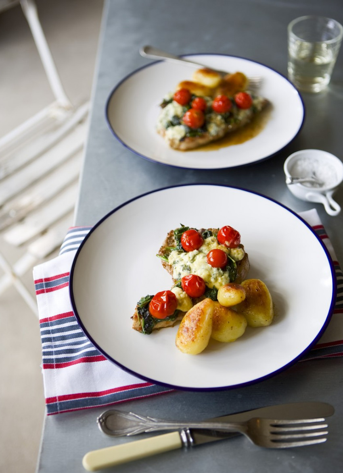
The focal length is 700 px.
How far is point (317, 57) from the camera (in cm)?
98.5
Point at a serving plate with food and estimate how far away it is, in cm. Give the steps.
Pixel: (143, 273)
Endpoints: (70, 283), (333, 288)
Apparent size = sqrt((333 - 70)^2 + (288 - 283)^2) = 263 px
Actual size ≈ 27.0 cm
Depth = focal length * actual size / apparent size = 700 * 27.0 / 263 = 71.9 cm
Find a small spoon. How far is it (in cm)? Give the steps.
Pixel: (302, 179)
Endpoints: (285, 179), (323, 182)
Apparent size = sqrt((323 - 285)^2 + (182 - 179)^2) = 38 px
Actual size ≈ 4.4 cm
Depth = focal length * actual size / apparent size = 700 * 4.4 / 38 = 81.1 cm
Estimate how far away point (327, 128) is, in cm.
95.5
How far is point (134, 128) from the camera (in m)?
0.948
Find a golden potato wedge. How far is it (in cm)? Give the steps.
Pixel: (195, 328)
Endpoints: (185, 353), (208, 298)
Apparent size = sqrt((208 - 185)^2 + (353 - 298)^2) = 60 px
Actual size ≈ 5.5 cm
Depth = focal length * actual size / apparent size = 700 * 5.5 / 60 = 64.2 cm
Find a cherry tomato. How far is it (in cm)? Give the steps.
Pixel: (163, 304)
Endpoints: (151, 314), (174, 294)
Apparent size = sqrt((174 - 151)^2 + (314 - 294)^2) = 30 px
Actual size ≈ 2.9 cm
Depth = focal length * actual size / apparent size = 700 * 2.9 / 30 = 67.7 cm
